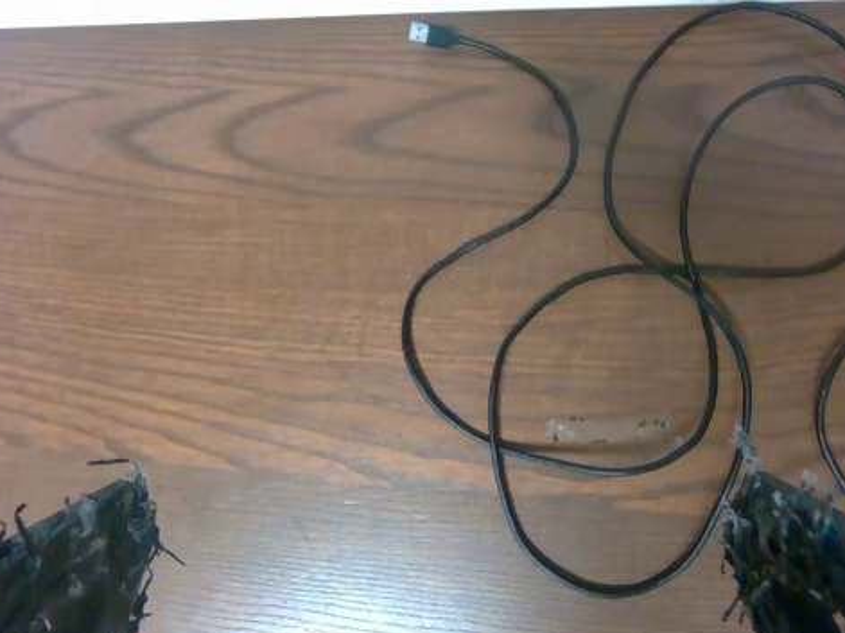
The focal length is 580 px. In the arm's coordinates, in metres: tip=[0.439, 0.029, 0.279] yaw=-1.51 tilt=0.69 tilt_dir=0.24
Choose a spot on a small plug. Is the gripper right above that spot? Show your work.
Small plug: pixel (433, 34)
Where the gripper would land: (490, 486)
Gap right in the picture ~ -0.035 m
Gap up in the picture ~ 0.318 m
Picture right, in the arm's axes = (cos(yaw), sin(yaw)) = (cos(-1.51), sin(-1.51)) = (0.061, -0.998)
Picture up, in the arm's axes = (-sin(yaw), cos(yaw)) = (0.998, 0.061)
Move = gap right * picture right + gap up * picture up = -0.035 * (0.061, -0.998) + 0.318 * (0.998, 0.061) = (0.315, 0.054) m
New position = tip + move = (0.439, 0.029) + (0.315, 0.054) = (0.754, 0.083) m
Length of the move = sqrt(0.315**2 + 0.054**2) = 0.320 m
Lined up (within 0.02 m)? 0.320 >= 0.02, so no
